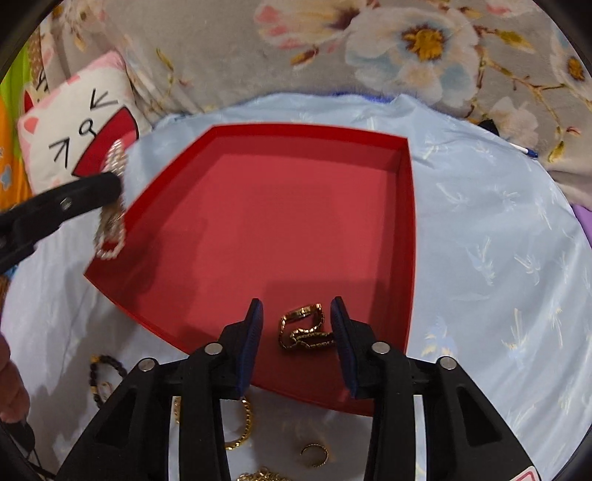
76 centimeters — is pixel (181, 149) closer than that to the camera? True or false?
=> true
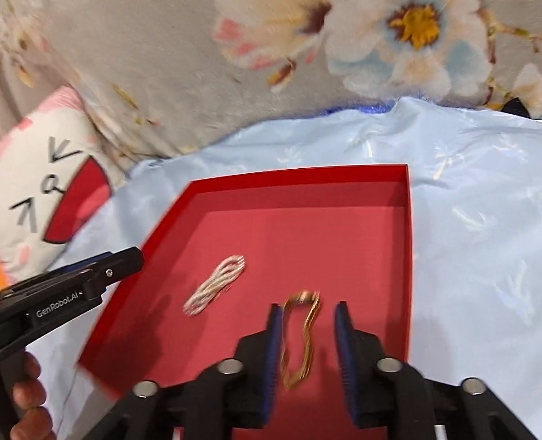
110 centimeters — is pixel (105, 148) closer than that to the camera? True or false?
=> true
